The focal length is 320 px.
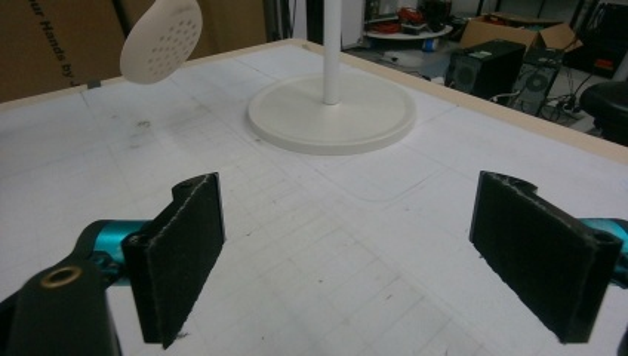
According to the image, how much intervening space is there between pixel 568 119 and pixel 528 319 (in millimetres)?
1892

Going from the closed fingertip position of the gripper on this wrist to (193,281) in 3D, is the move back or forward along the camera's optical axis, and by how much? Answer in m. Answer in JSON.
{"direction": "back", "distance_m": 0.032}

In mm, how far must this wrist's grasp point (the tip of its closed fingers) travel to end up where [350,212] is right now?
152

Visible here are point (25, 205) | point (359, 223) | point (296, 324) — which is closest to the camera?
point (296, 324)

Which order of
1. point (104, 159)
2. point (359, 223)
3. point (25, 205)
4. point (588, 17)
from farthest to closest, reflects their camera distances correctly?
point (588, 17) → point (104, 159) → point (25, 205) → point (359, 223)

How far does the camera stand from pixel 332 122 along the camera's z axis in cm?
36.4

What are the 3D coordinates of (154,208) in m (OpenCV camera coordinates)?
(-0.135, 0.026, 0.273)

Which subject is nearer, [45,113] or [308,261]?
[308,261]

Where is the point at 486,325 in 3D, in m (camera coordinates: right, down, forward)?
(0.099, 0.085, 0.183)

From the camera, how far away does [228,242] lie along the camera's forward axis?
0.788 ft

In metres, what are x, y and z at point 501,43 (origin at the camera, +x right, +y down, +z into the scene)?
(0.949, -0.676, 1.617)

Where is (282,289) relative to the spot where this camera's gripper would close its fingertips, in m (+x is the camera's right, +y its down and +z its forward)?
(-0.029, 0.066, 0.094)

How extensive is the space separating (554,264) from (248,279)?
18.1cm

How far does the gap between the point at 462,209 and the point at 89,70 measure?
167.5 cm

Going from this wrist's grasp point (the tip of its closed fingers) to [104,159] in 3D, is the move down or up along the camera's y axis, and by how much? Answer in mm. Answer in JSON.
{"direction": "up", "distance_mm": 26}

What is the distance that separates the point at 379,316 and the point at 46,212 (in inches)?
11.22

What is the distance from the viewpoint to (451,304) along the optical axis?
194 mm

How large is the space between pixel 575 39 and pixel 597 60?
1.794 feet

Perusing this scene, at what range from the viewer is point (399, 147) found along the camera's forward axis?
33.9 centimetres

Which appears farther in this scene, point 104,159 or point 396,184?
point 104,159

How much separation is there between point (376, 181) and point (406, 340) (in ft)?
0.475

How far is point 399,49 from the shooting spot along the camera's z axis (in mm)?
2575

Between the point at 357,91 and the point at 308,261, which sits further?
the point at 357,91

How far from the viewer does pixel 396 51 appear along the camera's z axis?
8.386ft

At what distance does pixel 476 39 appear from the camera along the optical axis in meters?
2.242

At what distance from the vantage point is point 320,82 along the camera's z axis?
46.2 centimetres

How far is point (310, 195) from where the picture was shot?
0.281 metres
